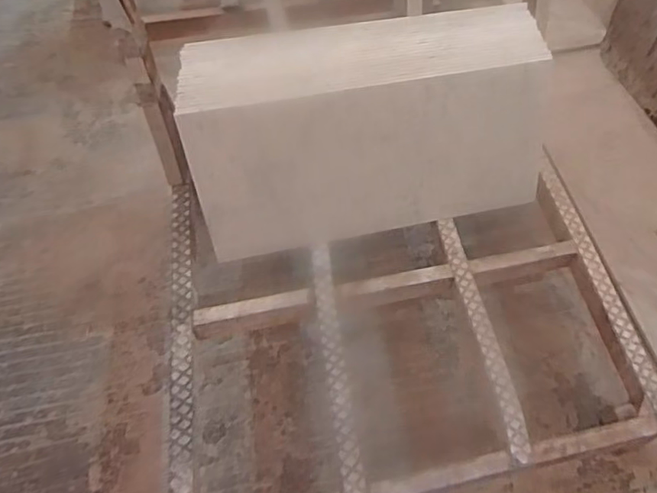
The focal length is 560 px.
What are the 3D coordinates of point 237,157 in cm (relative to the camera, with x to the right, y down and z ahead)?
(-18.3, -19.6, 120.0)

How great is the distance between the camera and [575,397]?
4.296 ft

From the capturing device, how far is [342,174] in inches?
49.64

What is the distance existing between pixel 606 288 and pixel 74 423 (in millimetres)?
1221

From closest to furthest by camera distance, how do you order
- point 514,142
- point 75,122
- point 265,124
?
point 265,124, point 514,142, point 75,122

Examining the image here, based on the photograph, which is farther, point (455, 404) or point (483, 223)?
point (483, 223)

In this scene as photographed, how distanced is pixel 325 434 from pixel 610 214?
915 mm

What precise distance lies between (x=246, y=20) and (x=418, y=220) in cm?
98.8

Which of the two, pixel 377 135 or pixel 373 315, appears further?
pixel 373 315

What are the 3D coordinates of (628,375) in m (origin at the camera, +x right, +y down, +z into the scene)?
(0.646, 0.270, 1.194)

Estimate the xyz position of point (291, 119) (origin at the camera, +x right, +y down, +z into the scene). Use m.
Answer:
(-0.071, -0.269, 1.154)

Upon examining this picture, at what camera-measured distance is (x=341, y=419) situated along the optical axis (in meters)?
1.182

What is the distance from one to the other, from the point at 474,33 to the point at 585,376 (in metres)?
0.843

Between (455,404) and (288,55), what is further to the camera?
(455,404)

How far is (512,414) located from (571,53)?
967 millimetres

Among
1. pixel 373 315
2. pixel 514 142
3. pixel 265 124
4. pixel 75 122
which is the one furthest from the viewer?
pixel 75 122

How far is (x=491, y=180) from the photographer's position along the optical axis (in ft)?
4.433

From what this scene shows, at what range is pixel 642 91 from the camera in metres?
1.641

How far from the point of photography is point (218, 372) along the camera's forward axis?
142.4 cm

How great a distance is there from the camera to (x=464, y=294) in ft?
4.143

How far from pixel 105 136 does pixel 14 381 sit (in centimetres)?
73.8

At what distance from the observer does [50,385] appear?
1.430 m

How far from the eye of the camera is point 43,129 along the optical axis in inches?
70.48
